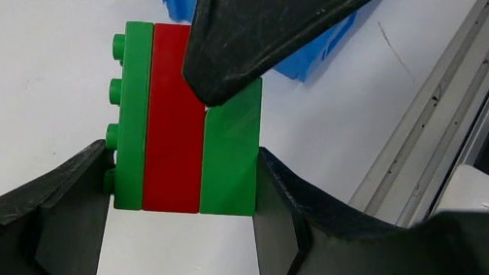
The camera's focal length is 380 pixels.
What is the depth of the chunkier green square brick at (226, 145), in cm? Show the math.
Real size ≈ 2.0 cm
Edges: (203, 144), (259, 147)
Size in the image = √((259 − 203)² + (147 − 144)²) = 56 px
Depth = focal length × real size ÷ size in the image = 380 × 2.0 ÷ 56 = 13.6 cm
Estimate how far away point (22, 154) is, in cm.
42.8
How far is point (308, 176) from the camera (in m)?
0.389
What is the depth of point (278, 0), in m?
0.089
